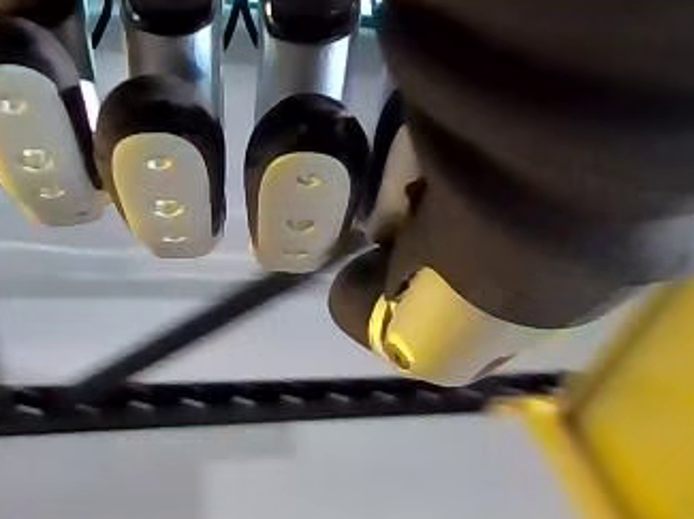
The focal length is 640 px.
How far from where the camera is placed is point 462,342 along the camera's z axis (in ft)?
0.306

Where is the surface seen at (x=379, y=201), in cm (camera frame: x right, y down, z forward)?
(0.5, -1.0, 11.3)

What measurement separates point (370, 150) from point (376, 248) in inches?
0.72

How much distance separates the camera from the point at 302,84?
12.6 centimetres

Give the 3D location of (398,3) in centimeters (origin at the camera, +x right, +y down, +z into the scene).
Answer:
(0.5, -2.4, 6.2)

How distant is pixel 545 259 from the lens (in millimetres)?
72

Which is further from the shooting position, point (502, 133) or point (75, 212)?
point (75, 212)

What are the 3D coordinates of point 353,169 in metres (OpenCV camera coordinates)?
(0.001, -0.016, 0.116)

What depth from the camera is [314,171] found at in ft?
0.375

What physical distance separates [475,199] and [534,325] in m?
0.023

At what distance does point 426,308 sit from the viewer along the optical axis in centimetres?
9.2

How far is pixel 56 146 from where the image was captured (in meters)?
0.113

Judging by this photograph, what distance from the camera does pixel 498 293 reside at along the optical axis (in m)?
0.077

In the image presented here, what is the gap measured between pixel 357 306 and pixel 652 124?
7.2cm

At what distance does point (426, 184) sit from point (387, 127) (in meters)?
0.029

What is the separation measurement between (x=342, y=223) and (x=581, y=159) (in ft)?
0.223

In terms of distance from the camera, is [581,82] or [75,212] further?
[75,212]

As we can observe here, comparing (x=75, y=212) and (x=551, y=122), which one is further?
(x=75, y=212)

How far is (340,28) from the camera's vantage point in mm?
114

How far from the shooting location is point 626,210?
6.4 centimetres
